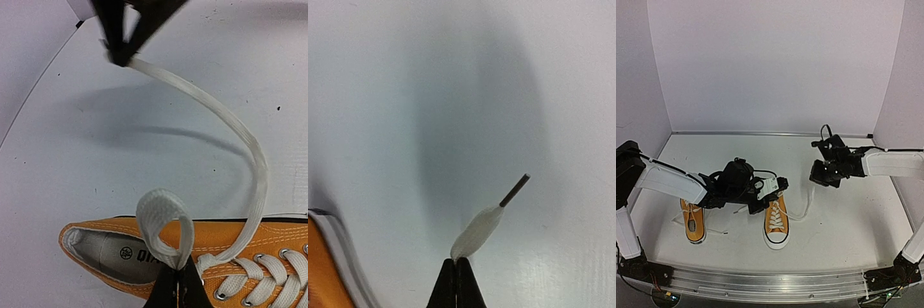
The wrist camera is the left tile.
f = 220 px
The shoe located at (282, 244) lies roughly 7.1 cm from the fingertips.
